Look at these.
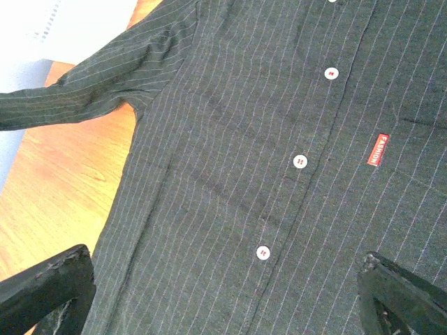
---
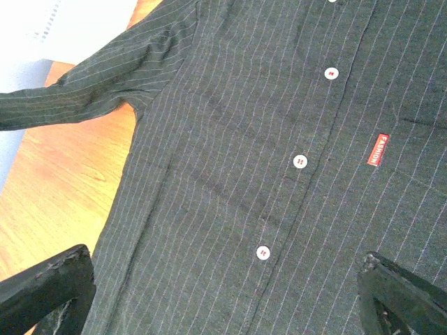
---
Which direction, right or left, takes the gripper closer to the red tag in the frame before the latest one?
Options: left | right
right
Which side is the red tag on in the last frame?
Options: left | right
right
